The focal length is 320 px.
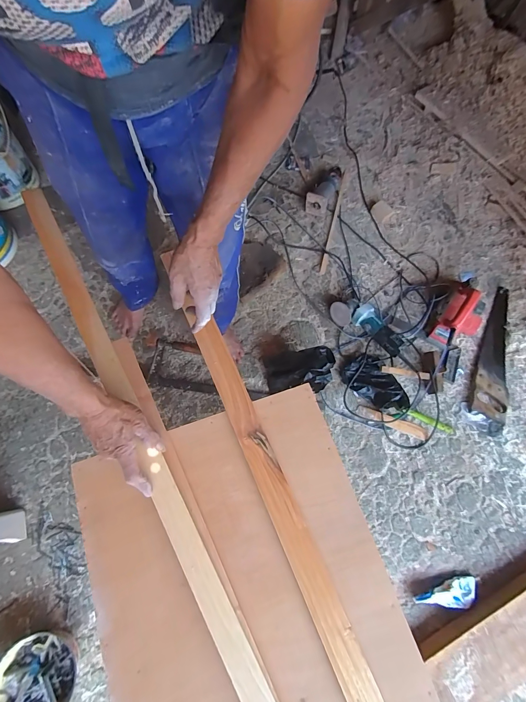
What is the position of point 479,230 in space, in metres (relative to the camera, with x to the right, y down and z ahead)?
(0.855, -0.473, 1.256)

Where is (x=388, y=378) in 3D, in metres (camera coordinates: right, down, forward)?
(0.415, 0.091, 1.051)

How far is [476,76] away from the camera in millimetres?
1305

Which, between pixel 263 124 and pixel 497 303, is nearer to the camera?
pixel 263 124

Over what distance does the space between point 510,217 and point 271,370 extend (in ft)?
3.670

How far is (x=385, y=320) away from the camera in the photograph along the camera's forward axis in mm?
1159

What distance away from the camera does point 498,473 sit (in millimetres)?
1011

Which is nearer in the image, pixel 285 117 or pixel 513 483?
pixel 285 117

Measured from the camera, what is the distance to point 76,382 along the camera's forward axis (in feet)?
1.294

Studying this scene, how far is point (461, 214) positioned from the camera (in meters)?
1.284

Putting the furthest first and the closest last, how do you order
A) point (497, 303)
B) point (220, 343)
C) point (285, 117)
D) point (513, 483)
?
1. point (497, 303)
2. point (513, 483)
3. point (220, 343)
4. point (285, 117)

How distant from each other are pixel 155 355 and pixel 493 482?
1158 mm

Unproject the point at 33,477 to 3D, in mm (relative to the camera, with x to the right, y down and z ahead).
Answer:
(-676, 372, 937)

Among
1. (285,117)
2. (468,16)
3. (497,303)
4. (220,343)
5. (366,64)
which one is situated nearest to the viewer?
(285,117)

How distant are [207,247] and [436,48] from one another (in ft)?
5.691

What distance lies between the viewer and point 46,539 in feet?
2.889

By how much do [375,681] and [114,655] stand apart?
1.193ft

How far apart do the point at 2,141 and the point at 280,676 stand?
157.8 cm

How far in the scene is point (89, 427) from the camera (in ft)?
1.458

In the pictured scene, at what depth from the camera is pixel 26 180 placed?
3.947 feet

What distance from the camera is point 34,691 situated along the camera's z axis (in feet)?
2.377

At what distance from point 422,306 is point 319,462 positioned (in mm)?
862

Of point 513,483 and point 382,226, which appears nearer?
point 513,483
